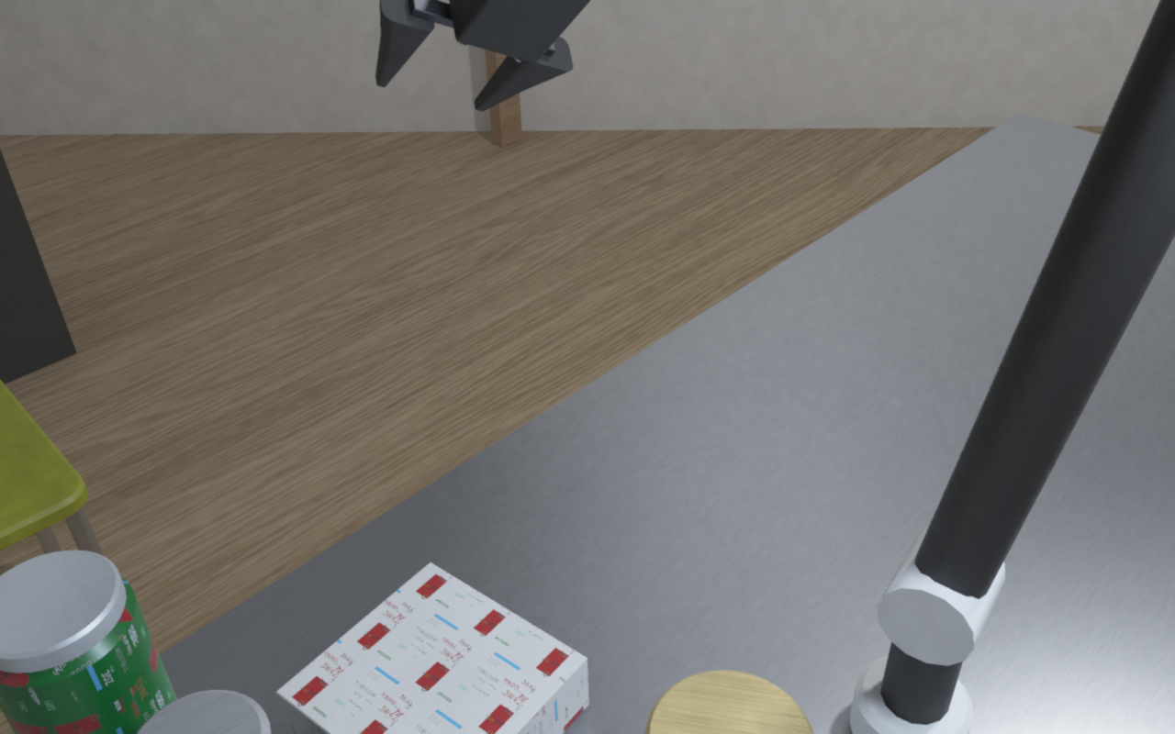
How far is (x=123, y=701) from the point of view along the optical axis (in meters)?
0.576

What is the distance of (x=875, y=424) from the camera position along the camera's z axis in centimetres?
90.3

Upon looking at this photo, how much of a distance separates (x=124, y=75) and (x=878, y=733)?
11.716ft

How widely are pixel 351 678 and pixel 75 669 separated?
0.158 metres

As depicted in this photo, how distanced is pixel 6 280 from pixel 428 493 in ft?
6.292

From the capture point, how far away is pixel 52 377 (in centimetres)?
244.3

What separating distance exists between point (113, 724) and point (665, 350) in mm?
583

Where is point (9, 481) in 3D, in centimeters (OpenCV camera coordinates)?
(-80.9, 16.0, 145.2)

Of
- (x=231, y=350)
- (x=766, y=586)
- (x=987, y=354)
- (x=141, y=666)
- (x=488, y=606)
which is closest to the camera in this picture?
(x=141, y=666)

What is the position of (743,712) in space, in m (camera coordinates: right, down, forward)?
(0.074, 0.164, 0.493)

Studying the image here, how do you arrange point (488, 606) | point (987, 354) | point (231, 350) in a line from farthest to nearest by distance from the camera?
point (231, 350), point (987, 354), point (488, 606)

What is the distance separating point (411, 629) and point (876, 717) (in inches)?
11.53

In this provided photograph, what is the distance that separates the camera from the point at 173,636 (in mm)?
1807

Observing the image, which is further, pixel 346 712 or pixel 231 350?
pixel 231 350

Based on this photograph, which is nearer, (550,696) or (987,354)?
(550,696)

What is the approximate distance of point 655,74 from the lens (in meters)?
3.447

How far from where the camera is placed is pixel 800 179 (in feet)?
10.577

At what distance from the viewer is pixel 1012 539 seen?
528mm

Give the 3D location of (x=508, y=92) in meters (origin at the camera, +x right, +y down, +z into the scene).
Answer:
(-0.047, -0.161, 0.607)

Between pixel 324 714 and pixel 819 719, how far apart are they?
309mm

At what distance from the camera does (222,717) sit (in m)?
0.544

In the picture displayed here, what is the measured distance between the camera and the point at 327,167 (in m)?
3.365
